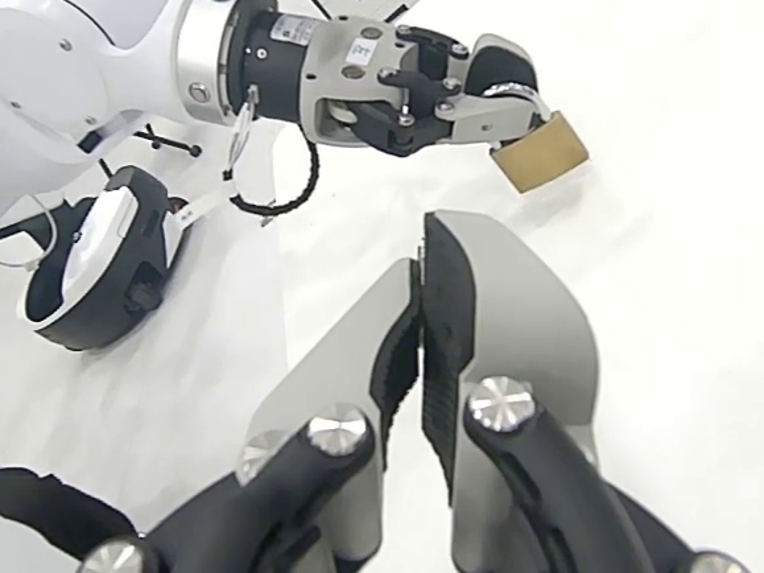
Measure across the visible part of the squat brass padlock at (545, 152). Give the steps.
True size: about 4.4 cm
Edges: (506, 178), (575, 134)
Size in the image = sqrt((575 - 506)^2 + (178 - 134)^2) = 82 px
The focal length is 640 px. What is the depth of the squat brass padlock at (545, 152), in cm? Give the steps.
Depth = focal length * true size / size in the image = 640 * 4.4 / 82 = 34.3 cm
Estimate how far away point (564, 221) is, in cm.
34.4
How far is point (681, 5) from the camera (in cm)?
38.2
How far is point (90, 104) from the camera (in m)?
0.33
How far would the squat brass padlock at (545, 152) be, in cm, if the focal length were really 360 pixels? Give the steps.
Depth = focal length * true size / size in the image = 360 * 4.4 / 82 = 19.3 cm
